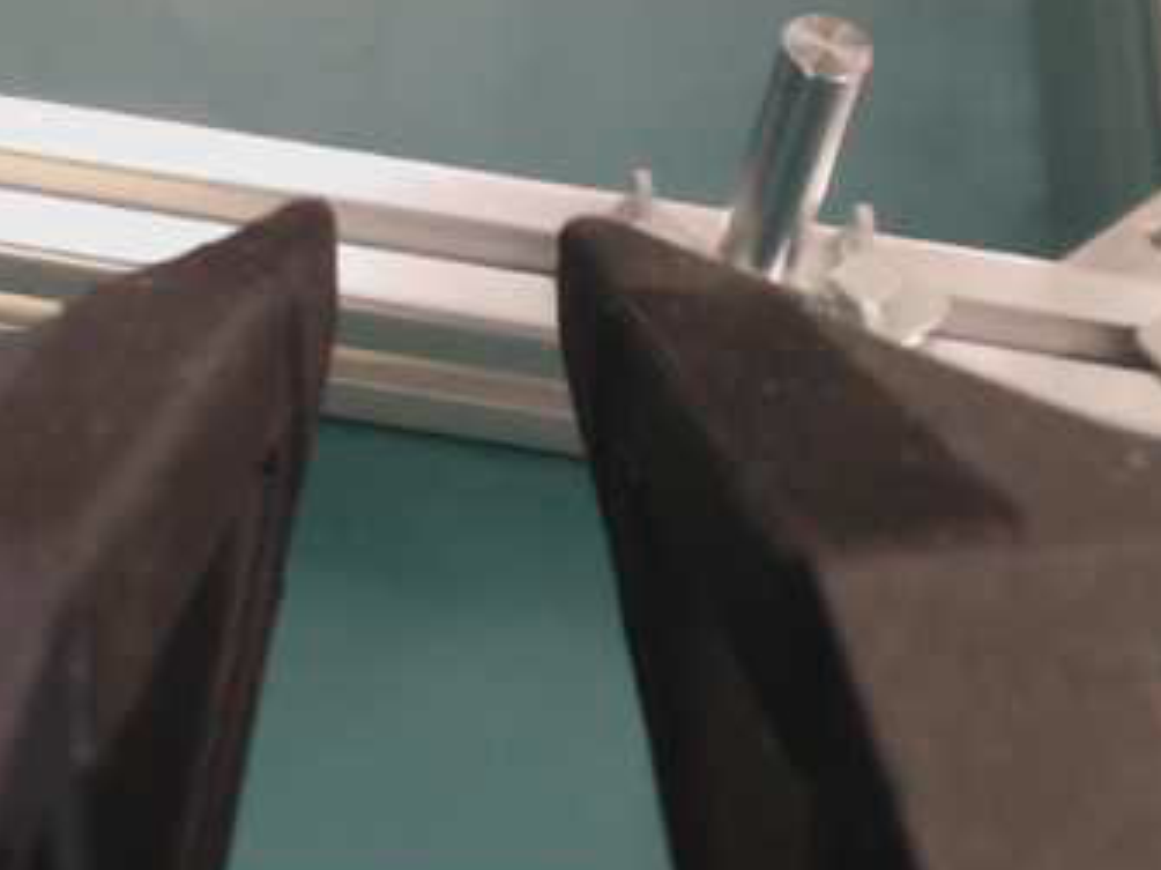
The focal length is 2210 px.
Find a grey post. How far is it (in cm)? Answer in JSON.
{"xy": [819, 77], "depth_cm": 28.5}
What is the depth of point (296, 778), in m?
0.299
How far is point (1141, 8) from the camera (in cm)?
41.2
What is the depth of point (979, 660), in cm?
7.3
